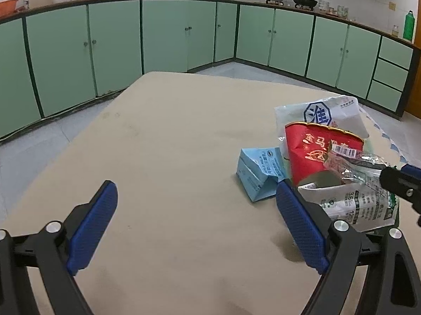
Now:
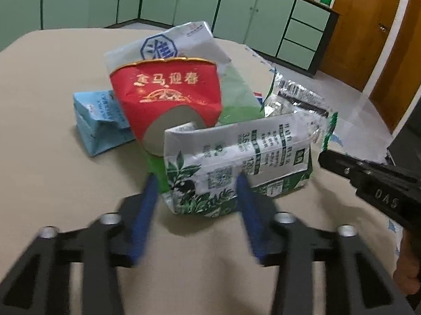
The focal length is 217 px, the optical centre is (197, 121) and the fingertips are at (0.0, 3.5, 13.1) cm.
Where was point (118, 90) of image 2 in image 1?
[290, 142]
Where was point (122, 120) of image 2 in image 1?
[278, 174]
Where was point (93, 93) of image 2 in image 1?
[255, 149]
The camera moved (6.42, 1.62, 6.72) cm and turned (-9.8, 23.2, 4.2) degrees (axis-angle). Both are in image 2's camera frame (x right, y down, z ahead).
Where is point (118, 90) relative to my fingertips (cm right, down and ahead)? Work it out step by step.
In image 1: (290, 142)
Lens distortion: too large to triangulate
Depth ≈ 14.7 cm
Right of the camera ≈ -5.6 cm
Down from the camera ≈ -2.2 cm
Offset = (right, down, depth) - fingertips = (-5.6, -2.2, 14.7) - (0.0, 3.5, 13.1) = (-5.6, -5.7, 1.6) cm
If I closed now, would that point be between the fingertips? no
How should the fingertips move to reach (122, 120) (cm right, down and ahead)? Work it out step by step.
In image 1: (278, 174)
Lens distortion: too large to triangulate
Depth ≈ 18.0 cm
Right of the camera ≈ -6.5 cm
Down from the camera ≈ -0.1 cm
Offset = (right, down, depth) - fingertips = (-6.5, -0.1, 18.0) - (0.0, 3.5, 13.1) = (-6.5, -3.6, 4.9) cm
If I closed now, would that point be between the fingertips? no
